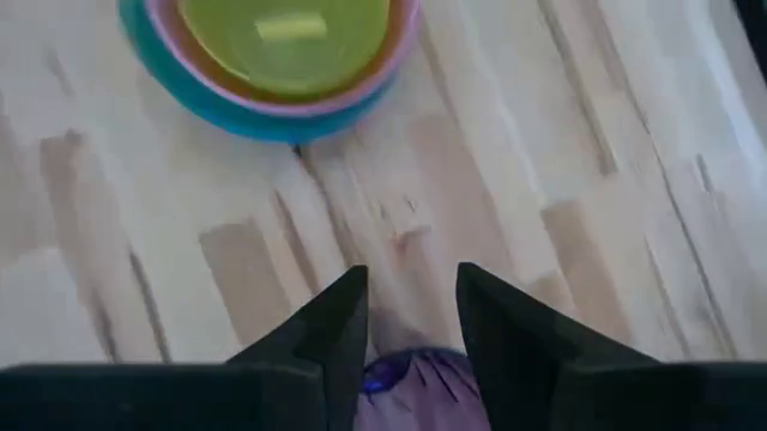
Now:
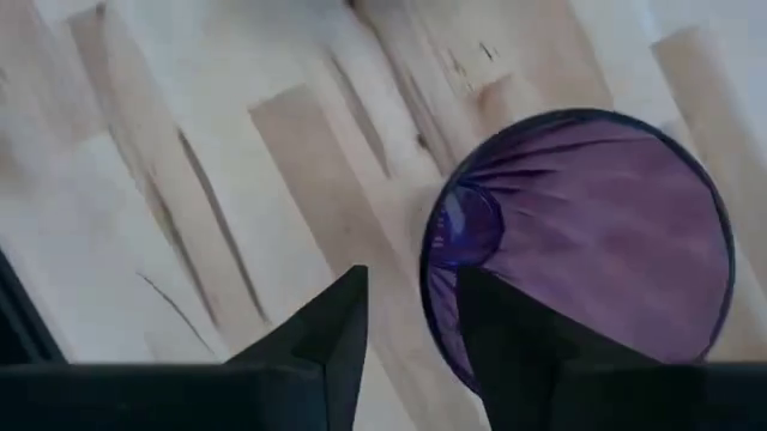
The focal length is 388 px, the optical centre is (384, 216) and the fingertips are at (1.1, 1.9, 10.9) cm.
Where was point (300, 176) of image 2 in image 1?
[237, 296]
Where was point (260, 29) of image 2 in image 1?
[218, 166]
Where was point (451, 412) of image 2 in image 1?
out of view
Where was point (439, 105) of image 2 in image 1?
[366, 246]
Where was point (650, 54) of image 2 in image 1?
[539, 218]
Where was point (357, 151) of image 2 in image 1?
[291, 278]
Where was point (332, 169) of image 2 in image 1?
[267, 292]
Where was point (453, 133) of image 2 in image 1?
[376, 271]
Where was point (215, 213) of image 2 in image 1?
[152, 324]
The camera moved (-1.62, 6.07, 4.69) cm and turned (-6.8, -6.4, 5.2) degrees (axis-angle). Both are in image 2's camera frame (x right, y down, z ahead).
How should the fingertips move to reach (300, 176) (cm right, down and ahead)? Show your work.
In image 1: (237, 296)
Lens distortion: small
With the camera's turn undone = (237, 296) rotated by (6.8, 6.4, -5.2) degrees = (292, 257)
Shift in y = 257 - 176 = 81 px
Pixels from centre = 257 - 216 = 41 px
Depth = (focal length × move down - pixels from centre × move ahead) / shift = (388 × 6.07 - 41 × 4.69) / 81 = (2355.16 - 192.29) / 81 = 2162.87 / 81 = 26.7 cm
Right of the camera = (x - centre x) × depth / focal length = (300 - 384) × 26.7 / 388 = -5.8 cm
Down from the camera = (y - centre y) × depth / focal length = (176 - 216) × 26.7 / 388 = -2.8 cm
From the fingertips = (right, down, depth) - fingertips = (-5.8, -2.8, 26.7) - (1.1, 1.9, 10.9) = (-6.9, -4.7, 15.8) cm
Would the fingertips close on that exact spot? no
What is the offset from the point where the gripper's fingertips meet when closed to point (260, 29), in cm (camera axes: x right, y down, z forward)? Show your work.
In image 1: (218, 166)
Lens distortion: small
With the camera's turn undone = (218, 166) rotated by (6.8, 6.4, -5.2) degrees = (259, 134)
Shift in y = 134 - 29 = 105 px
Pixels from centre = 134 - 216 = -82 px
Depth = (focal length × move down - pixels from centre × move ahead) / shift = (388 × 6.07 - (-82) × 4.69) / 105 = (2355.16 - (-384.58)) / 105 = 2739.74 / 105 = 26.1 cm
Right of the camera = (x - centre x) × depth / focal length = (260 - 384) × 26.1 / 388 = -8.3 cm
Down from the camera = (y - centre y) × depth / focal length = (29 - 216) × 26.1 / 388 = -12.6 cm
From the fingertips = (right, down, depth) - fingertips = (-8.3, -12.6, 26.1) - (1.1, 1.9, 10.9) = (-9.4, -14.5, 15.2) cm
Would the fingertips close on that exact spot? no
